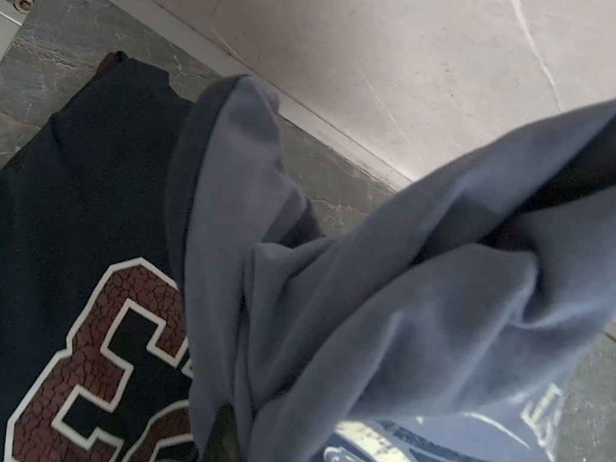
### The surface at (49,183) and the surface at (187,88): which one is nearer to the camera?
the surface at (49,183)

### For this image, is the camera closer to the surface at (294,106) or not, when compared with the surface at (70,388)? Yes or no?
no

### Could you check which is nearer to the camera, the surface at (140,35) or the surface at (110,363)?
the surface at (110,363)

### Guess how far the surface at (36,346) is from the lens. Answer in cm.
18.6cm

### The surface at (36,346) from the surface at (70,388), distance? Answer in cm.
2.7cm

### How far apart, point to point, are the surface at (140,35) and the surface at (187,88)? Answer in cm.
4.5cm

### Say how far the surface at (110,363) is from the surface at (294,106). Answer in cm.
23.0cm

